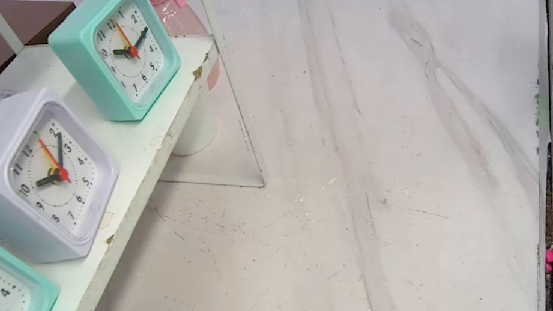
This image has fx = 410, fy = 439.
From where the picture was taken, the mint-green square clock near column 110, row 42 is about 24.2 cm away.
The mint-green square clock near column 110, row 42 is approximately 6.6 cm in width.
